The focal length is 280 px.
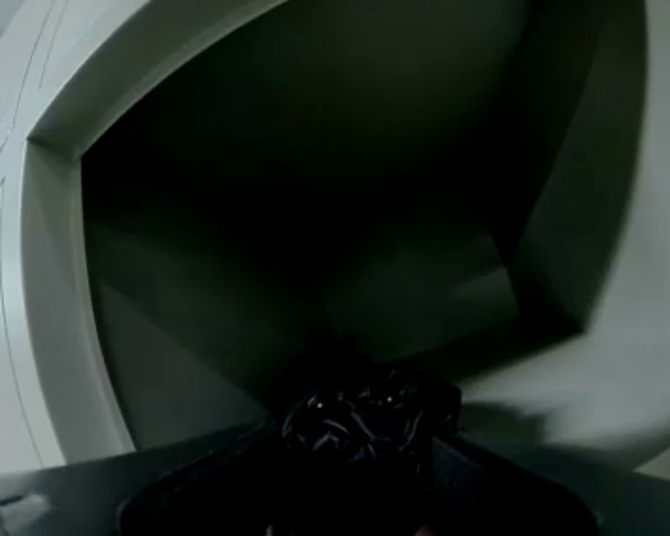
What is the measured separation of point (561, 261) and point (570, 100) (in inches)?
5.85

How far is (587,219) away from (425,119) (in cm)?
15.8

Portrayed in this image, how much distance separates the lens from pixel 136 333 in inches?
4.52

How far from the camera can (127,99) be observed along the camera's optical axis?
0.305ft

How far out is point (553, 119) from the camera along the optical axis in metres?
0.165

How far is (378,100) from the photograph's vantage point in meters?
0.191

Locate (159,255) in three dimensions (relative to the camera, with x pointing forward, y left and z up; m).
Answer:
(0.153, 0.101, 0.008)

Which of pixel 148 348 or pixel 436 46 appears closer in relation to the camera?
pixel 148 348

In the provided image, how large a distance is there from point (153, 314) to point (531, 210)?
32.9cm

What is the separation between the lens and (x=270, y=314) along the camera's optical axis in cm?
27.4

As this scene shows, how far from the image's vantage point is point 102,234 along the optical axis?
0.113 m

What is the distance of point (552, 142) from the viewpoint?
0.179 metres

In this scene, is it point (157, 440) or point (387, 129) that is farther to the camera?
point (387, 129)

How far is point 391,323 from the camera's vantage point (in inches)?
16.90

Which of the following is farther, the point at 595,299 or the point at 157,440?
the point at 595,299

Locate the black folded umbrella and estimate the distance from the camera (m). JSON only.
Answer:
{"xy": [359, 448], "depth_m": 0.096}

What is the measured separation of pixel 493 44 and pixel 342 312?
386 mm

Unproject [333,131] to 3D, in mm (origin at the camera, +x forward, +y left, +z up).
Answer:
(211, 2, 105)
